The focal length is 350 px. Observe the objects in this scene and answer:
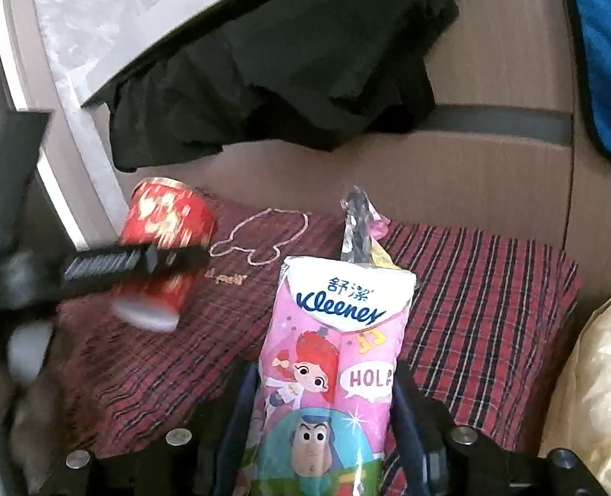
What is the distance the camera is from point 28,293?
11.1 cm

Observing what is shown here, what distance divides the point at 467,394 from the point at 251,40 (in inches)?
14.29

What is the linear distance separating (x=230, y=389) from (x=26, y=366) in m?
0.113

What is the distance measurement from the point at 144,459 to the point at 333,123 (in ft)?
0.937

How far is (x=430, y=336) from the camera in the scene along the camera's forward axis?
8.78 inches

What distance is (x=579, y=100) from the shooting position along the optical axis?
18.8 cm

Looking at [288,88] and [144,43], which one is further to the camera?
[144,43]

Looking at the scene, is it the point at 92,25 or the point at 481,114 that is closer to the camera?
the point at 481,114

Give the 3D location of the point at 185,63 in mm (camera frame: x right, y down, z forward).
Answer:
(-163, -253, 410)

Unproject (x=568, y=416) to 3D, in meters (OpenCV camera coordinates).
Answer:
(0.156, 0.097, 0.147)

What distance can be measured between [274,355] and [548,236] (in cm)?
28.1

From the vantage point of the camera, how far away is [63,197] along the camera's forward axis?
2.715 ft

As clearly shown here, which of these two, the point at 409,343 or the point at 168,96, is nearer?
the point at 409,343

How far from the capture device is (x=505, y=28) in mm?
198

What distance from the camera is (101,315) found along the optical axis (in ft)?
1.177

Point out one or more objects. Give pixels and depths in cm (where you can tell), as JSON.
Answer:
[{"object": "brown cardboard wall", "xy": [494, 166], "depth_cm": 27.0}, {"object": "clear crumpled wrapper", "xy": [357, 223]}, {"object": "black garment", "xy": [294, 63], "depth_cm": 28.9}, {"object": "pink Kleenex tissue pack", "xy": [329, 394], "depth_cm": 9.7}]

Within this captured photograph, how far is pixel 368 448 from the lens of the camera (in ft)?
0.288

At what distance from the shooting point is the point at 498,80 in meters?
0.228
